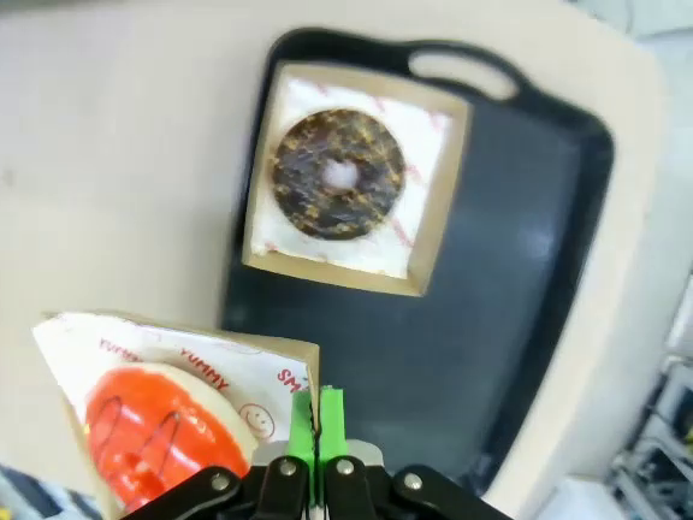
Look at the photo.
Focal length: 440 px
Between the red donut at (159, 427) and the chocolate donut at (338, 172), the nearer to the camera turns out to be the red donut.
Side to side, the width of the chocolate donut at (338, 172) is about 8.8 cm.
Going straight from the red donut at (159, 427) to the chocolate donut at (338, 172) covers 20.4 cm.
